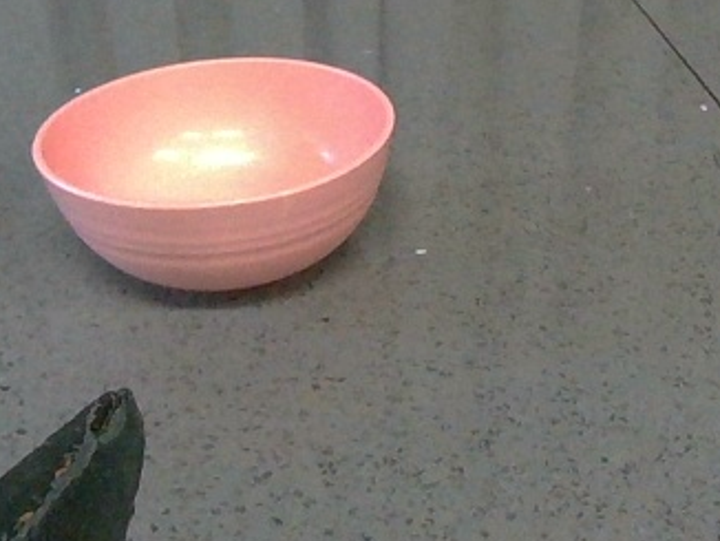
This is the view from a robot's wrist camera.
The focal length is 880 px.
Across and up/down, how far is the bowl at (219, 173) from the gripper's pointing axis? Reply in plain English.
It's 9.3 cm left and 11.9 cm down.
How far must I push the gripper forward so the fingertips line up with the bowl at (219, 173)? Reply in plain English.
It's 28.5 cm.
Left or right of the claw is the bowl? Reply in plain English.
The answer is left.
